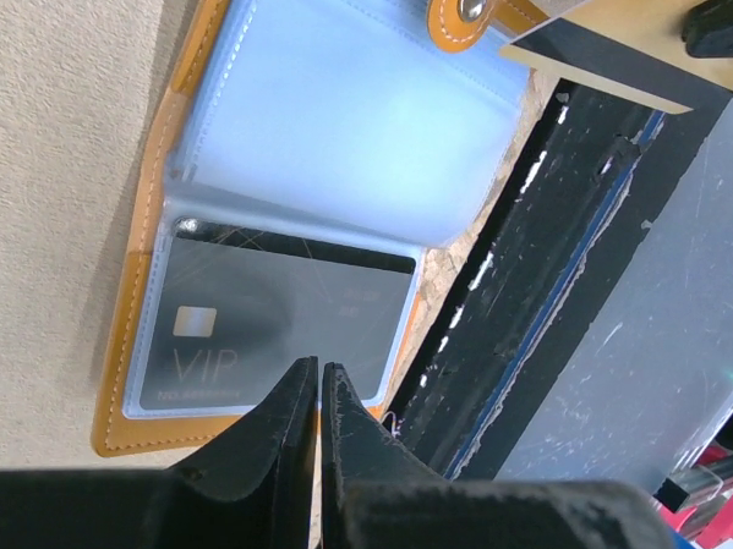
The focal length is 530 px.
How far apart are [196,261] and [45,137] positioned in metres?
0.04

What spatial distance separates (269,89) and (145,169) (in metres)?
0.04

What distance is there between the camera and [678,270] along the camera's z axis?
0.33 m

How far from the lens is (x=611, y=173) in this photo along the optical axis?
0.787ft

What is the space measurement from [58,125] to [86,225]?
0.03m

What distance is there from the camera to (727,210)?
1.083 feet

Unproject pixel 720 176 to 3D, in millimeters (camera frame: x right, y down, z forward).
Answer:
(198, -55, 300)

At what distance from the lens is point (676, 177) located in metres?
0.27

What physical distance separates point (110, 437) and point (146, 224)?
0.06m

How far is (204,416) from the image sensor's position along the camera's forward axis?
15.3 cm

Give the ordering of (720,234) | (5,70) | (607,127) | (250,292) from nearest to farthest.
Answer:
(5,70)
(250,292)
(607,127)
(720,234)

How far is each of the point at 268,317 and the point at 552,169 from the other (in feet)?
0.45

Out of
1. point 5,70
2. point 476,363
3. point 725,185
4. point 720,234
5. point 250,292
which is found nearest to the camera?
point 5,70

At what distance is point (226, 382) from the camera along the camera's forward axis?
0.499 ft

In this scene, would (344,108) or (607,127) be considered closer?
(344,108)

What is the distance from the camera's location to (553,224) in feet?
0.77

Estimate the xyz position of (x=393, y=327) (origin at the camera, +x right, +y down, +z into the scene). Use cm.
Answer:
(0.9, 1.8, 18.4)

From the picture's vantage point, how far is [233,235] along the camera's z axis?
0.450ft

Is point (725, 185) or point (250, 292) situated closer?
point (250, 292)

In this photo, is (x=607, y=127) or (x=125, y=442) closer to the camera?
(x=125, y=442)

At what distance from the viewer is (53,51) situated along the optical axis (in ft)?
0.35

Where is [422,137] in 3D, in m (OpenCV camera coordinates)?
(0.016, -0.038, 0.149)

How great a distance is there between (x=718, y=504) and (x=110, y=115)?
3.055ft
